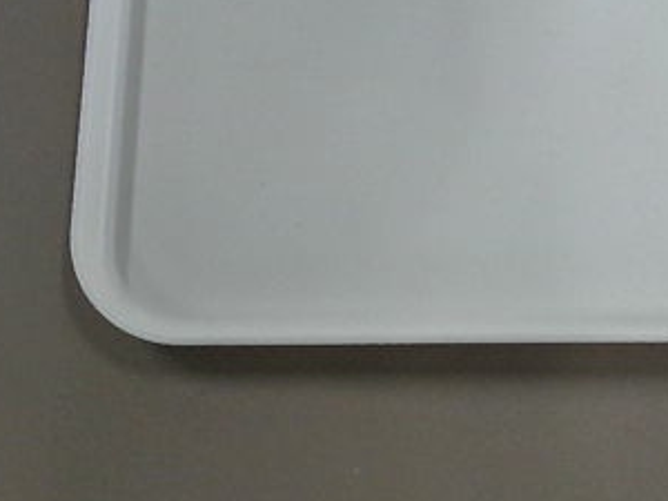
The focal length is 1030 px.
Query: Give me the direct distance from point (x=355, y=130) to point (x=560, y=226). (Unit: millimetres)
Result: It's about 66 mm.
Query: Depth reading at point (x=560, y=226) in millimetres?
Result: Around 298 mm.
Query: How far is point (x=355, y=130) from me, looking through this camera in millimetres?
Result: Approximately 313 mm.
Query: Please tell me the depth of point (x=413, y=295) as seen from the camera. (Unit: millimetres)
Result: It's 296 mm away.
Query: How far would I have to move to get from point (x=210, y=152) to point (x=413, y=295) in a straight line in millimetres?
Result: Close to 77 mm.
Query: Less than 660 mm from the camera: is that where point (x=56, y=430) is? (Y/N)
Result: Y
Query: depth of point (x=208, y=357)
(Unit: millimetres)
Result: Around 297 mm.
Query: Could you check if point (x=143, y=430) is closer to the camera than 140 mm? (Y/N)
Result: N
